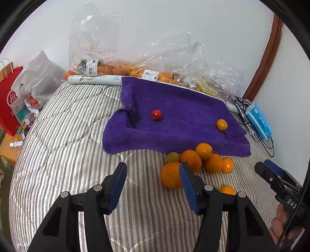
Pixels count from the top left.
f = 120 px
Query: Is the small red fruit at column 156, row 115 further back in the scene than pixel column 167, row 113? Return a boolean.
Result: false
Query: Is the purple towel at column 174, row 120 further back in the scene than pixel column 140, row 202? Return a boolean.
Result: true
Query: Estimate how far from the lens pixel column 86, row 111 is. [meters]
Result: 0.248 m
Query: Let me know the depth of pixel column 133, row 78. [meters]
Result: 0.307 m
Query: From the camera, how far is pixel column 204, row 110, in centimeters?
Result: 35.5 cm
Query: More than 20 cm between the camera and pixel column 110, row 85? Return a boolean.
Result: true
